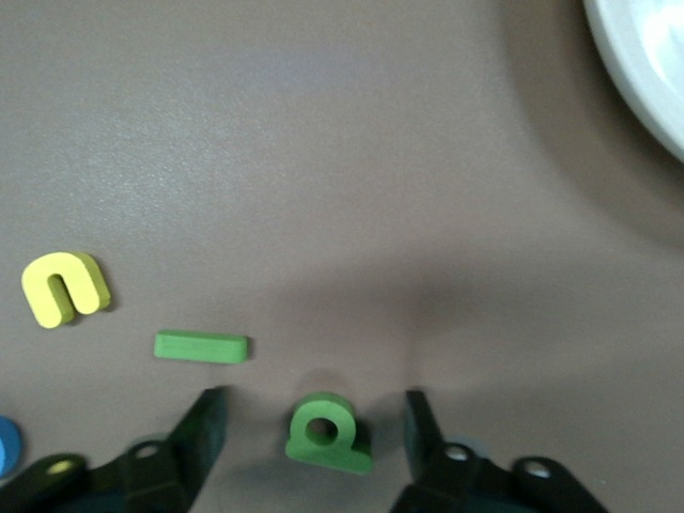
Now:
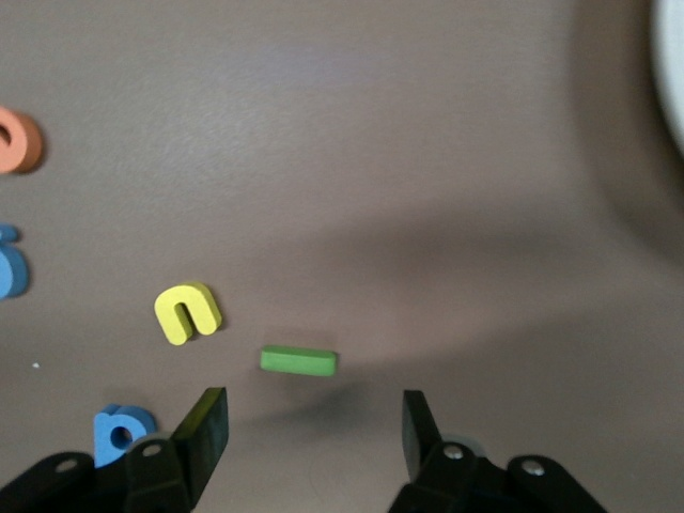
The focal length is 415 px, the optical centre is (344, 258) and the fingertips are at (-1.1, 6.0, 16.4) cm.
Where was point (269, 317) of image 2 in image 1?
[170, 297]
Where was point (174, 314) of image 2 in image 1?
[47, 289]
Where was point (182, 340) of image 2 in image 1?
[55, 321]
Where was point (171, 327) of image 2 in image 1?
[42, 305]
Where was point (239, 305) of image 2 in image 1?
[132, 280]
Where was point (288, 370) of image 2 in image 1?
[188, 357]
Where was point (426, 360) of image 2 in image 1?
[358, 345]
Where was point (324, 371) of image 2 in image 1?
[232, 358]
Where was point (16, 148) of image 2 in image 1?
out of view
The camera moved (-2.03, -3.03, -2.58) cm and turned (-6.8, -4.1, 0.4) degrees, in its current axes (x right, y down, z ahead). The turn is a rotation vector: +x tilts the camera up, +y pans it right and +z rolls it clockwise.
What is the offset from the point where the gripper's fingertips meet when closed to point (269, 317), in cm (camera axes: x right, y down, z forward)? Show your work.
Match in image 1: (170, 297)
Lens distortion: small
Without the rotation = (170, 297) rotated by (6.8, 4.1, -0.4) degrees = (205, 248)
Disparity in y = 248 - 317 = -69 px
Pixels from centre = 248 - 258 = -10 px
Depth = (focal length × move down - pixels from centre × move ahead) / disparity = (415 × (-3.03) - (-10) × (-2.58)) / (-69) = (-1257.45 - 25.8) / (-69) = -1283.25 / (-69) = 18.6 cm
Right of the camera = (x - centre x) × depth / focal length = (269 - 344) × 18.6 / 415 = -3.4 cm
Down from the camera = (y - centre y) × depth / focal length = (317 - 258) × 18.6 / 415 = 2.6 cm
From the fingertips = (right, down, depth) - fingertips = (-3.4, 2.6, 18.6) - (-1.1, 6.0, 16.4) = (-2.3, -3.4, 2.2) cm
Between the fingers? no
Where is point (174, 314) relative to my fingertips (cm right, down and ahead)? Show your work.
Match in image 1: (47, 289)
Lens distortion: small
Without the rotation = (47, 289) rotated by (6.8, 4.1, -0.4) degrees = (90, 241)
Disparity in x = 90 - 174 = -84 px
Pixels from centre = 90 - 344 = -254 px
Depth = (focal length × move right - pixels from centre × move ahead) / disparity = (415 × (-2.03) - (-254) × (-2.58)) / (-84) = (-842.45 - 655.32) / (-84) = -1497.77 / (-84) = 17.8 cm
Right of the camera = (x - centre x) × depth / focal length = (174 - 344) × 17.8 / 415 = -7.3 cm
Down from the camera = (y - centre y) × depth / focal length = (314 - 258) × 17.8 / 415 = 2.4 cm
From the fingertips = (right, down, depth) - fingertips = (-7.3, 2.4, 17.8) - (-1.1, 6.0, 16.4) = (-6.2, -3.6, 1.4) cm
Between the fingers? no
